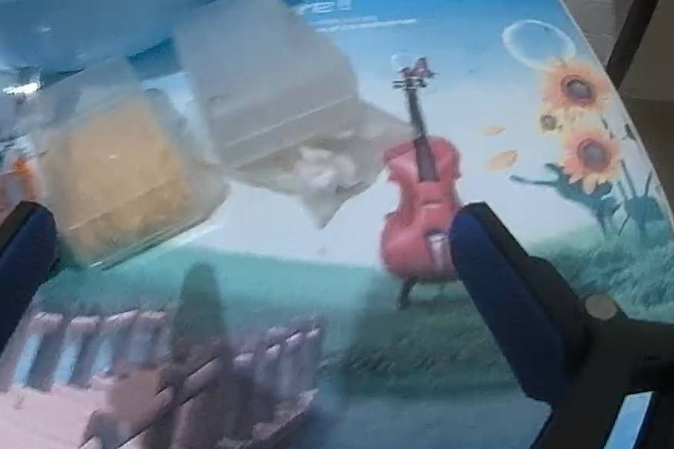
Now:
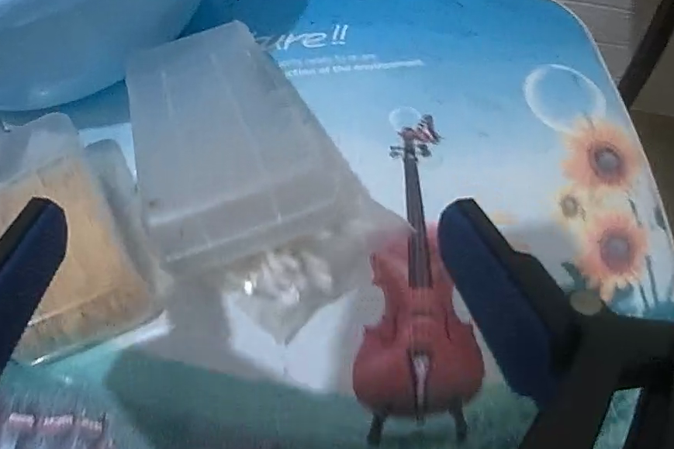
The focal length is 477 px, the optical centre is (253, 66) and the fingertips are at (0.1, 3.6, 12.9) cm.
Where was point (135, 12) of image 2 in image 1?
out of view
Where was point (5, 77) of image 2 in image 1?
[59, 37]
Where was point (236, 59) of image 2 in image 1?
[266, 10]
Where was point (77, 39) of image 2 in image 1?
[125, 3]
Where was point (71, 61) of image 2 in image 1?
[119, 23]
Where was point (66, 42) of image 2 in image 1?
[119, 2]
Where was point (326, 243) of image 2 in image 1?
[349, 141]
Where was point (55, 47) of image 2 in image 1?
[109, 7]
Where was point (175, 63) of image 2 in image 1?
[215, 15]
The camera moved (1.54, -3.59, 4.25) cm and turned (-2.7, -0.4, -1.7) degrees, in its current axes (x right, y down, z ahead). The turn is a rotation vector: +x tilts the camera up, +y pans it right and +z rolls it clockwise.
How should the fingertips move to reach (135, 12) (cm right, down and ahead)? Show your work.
Same point in image 1: out of view, so can't triangulate
Estimated depth ~ 20.3 cm
Right of the camera ~ -5.2 cm
Down from the camera ~ -2.3 cm
Offset = (right, down, depth) - fingertips = (-5.2, -2.3, 20.3) - (0.1, 3.6, 12.9) = (-5.3, -5.9, 7.4) cm
Would the fingertips close on that exact spot? no
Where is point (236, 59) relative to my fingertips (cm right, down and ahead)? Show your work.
Same point in image 1: (266, 10)
Lens distortion: small
Corrected for the turn = (266, 10) rotated by (2.7, 0.4, 1.7) degrees = (271, -12)
Parallax in y = -12 - 59 = -71 px
Pixels from centre = -12 - 66 = -78 px
Depth = (focal length * move down - pixels from centre * move ahead) / parallax = (477 * (-3.59) - (-78) * 4.25) / (-71) = (-1712.43 - (-331.5)) / (-71) = -1380.93 / (-71) = 19.4 cm
Right of the camera = (x - centre x) * depth / focal length = (236 - 253) * 19.4 / 477 = -0.7 cm
Down from the camera = (y - centre y) * depth / focal length = (59 - 66) * 19.4 / 477 = -0.3 cm
Offset = (right, down, depth) - fingertips = (-0.7, -0.3, 19.4) - (0.1, 3.6, 12.9) = (-0.8, -3.9, 6.5) cm
Would the fingertips close on that exact spot? no
